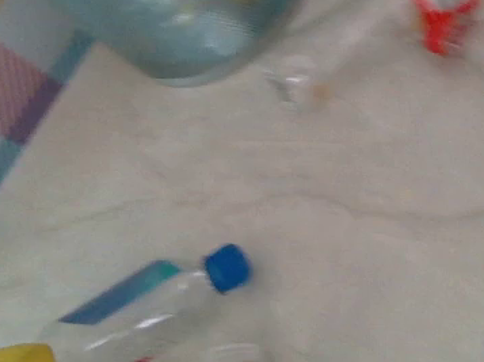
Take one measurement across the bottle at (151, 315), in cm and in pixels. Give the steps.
True span ~ 5.8 cm
Edges: (127, 277), (169, 345)
Span in pixels = sqrt((169 - 127)**2 + (345 - 277)**2) = 80 px
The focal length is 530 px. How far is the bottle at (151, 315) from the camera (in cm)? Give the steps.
Distance = focal length * true span / span in pixels = 530 * 5.8 / 80 = 38.4 cm
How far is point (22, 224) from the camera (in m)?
0.521
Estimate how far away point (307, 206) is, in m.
0.403
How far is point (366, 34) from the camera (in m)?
0.391
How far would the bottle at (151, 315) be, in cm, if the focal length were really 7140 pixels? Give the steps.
Distance = focal length * true span / span in pixels = 7140 * 5.8 / 80 = 517.6 cm
